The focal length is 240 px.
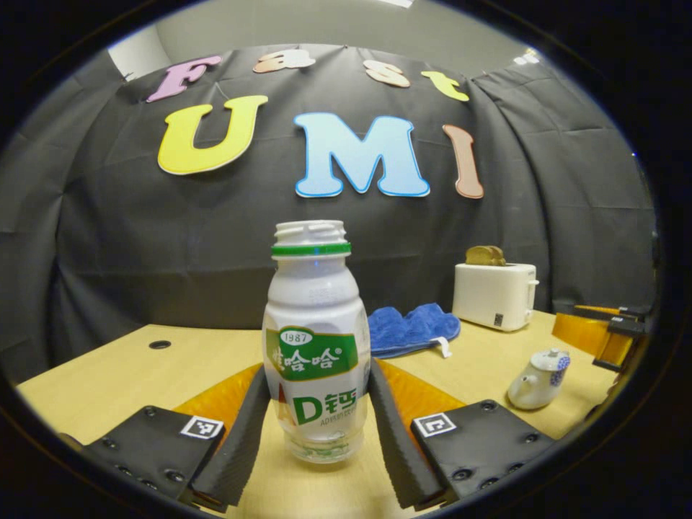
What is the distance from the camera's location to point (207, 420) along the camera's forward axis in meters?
0.056

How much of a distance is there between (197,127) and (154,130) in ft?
0.665

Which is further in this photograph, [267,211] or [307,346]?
[267,211]

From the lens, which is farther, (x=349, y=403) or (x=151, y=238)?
(x=151, y=238)

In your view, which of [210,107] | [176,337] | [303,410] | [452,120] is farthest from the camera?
[452,120]

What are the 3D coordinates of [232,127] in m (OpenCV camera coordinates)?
(-0.319, -0.455, 0.517)

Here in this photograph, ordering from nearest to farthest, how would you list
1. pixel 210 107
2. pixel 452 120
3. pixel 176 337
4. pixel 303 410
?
pixel 303 410, pixel 176 337, pixel 210 107, pixel 452 120

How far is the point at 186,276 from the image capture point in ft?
1.645

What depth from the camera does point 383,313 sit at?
0.526m

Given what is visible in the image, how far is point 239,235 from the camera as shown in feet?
1.726

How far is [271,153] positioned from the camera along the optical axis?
0.540 meters

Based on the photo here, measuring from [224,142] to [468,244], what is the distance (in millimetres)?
804

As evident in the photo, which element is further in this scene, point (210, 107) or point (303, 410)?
point (210, 107)

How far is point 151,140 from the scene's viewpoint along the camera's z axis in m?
0.466

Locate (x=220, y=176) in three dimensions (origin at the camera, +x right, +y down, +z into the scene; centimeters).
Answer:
(-33.1, -26.1, 51.7)

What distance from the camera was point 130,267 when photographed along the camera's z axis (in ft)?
1.522

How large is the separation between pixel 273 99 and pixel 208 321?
2.606 feet

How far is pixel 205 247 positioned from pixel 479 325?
75.6 centimetres

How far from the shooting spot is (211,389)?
3.36 inches

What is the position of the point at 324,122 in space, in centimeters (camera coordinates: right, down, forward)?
(-4.9, -45.6, 56.4)

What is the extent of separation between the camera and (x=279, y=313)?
0.098 metres

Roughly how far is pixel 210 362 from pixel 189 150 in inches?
25.70

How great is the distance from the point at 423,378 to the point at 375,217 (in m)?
0.440
